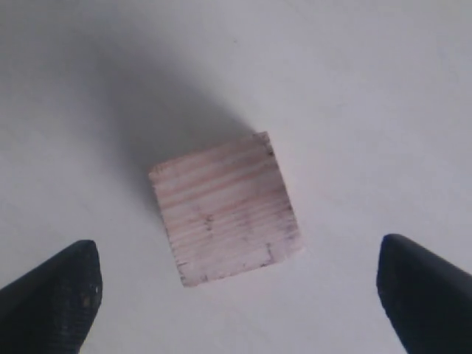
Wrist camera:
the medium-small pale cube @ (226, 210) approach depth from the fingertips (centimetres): 2.4
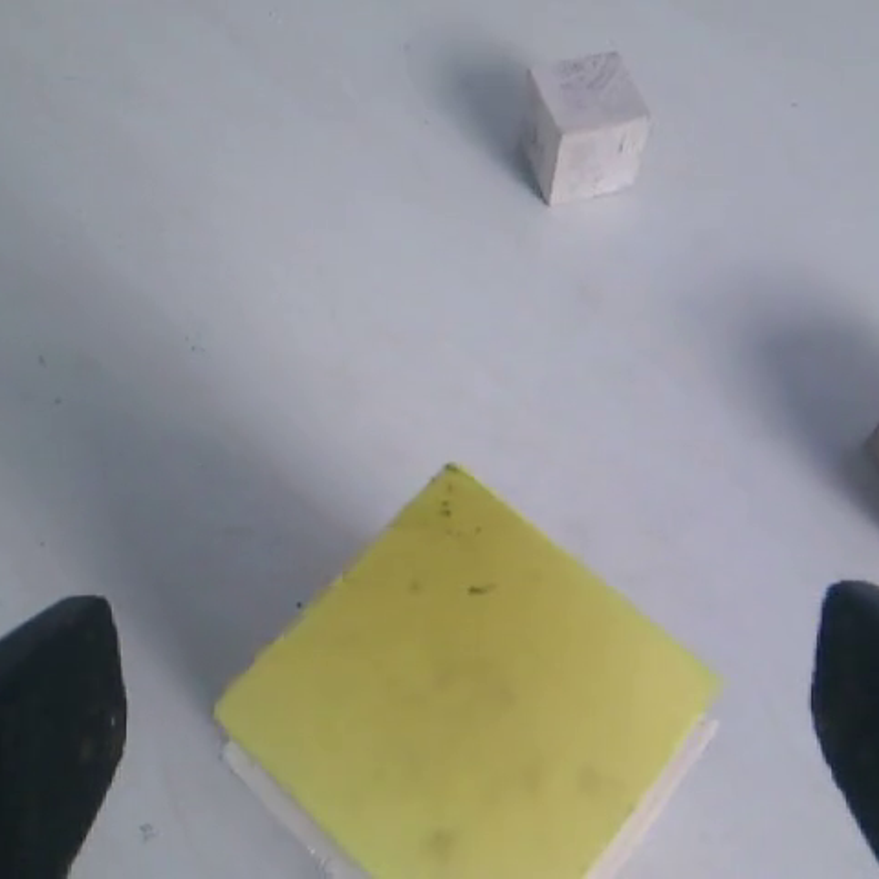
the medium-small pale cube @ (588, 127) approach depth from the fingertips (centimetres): 27.0
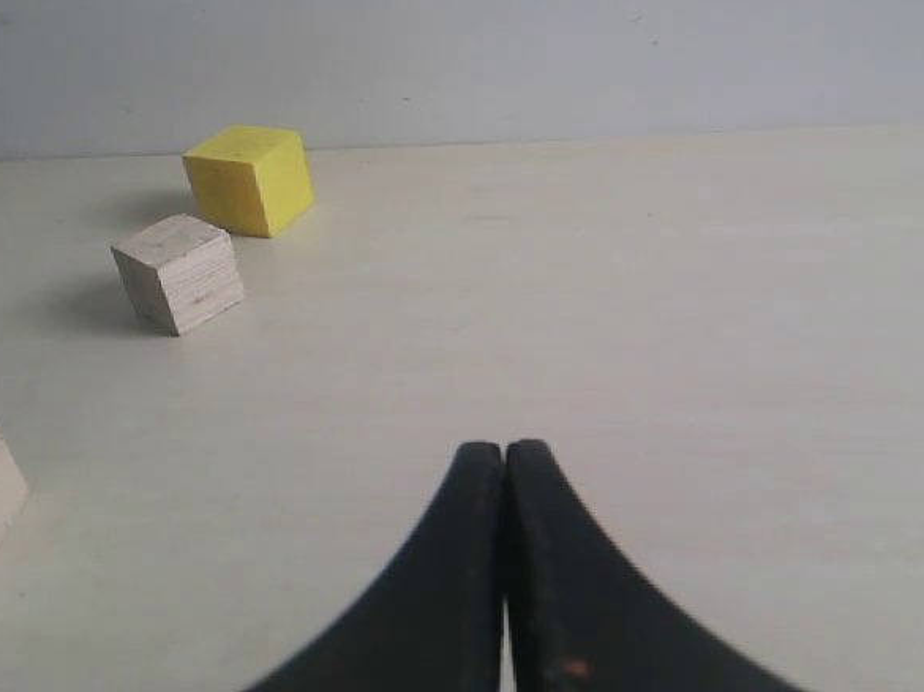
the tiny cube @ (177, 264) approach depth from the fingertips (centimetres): 33.3
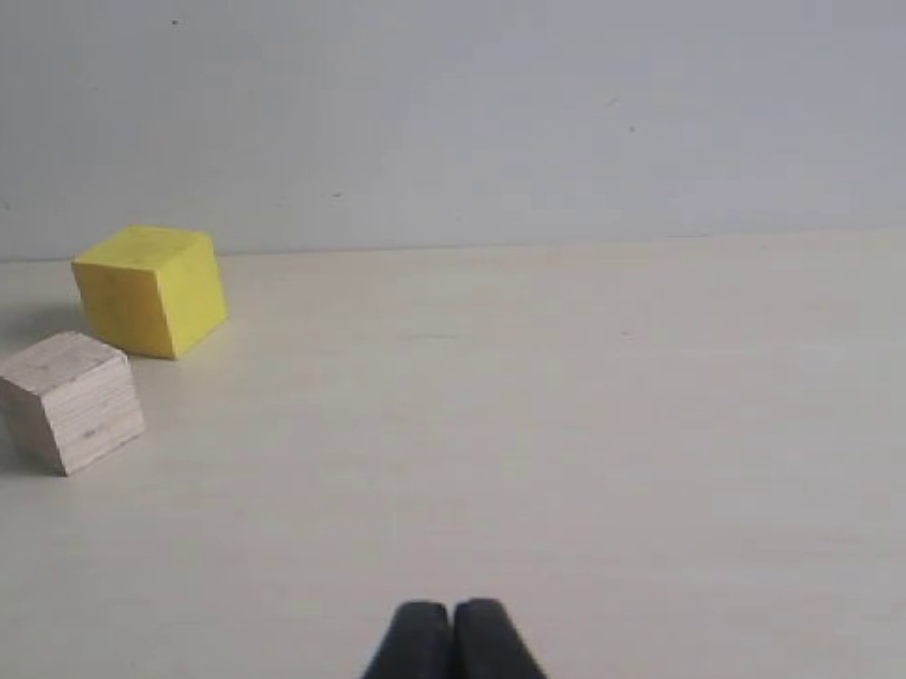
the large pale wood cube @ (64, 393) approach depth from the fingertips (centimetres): 33.2
